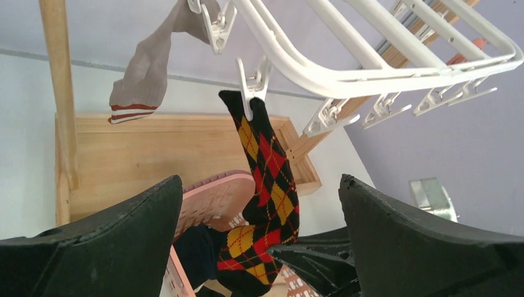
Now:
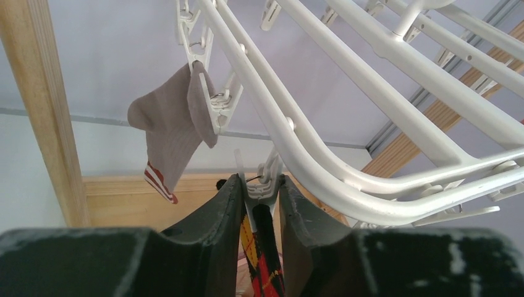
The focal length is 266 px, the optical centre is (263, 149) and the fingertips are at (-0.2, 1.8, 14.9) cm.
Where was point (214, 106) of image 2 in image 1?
[214, 31]
